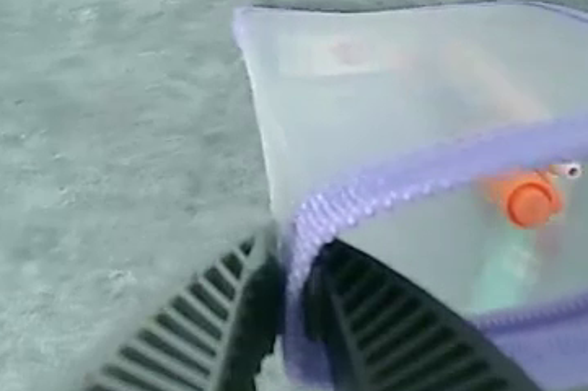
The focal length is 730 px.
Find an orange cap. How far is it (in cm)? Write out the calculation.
Position in the image: (530, 199)
Edges: (504, 211), (547, 177)
Size in the image = √((547 − 504)² + (211 − 177)²) = 55 px
True size ≈ 2.2 cm
Depth = focal length × true size ÷ size in the image = 730 × 2.2 ÷ 55 = 29.2 cm
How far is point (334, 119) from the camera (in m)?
0.307
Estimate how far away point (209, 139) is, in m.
0.306
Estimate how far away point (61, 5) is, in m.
0.316
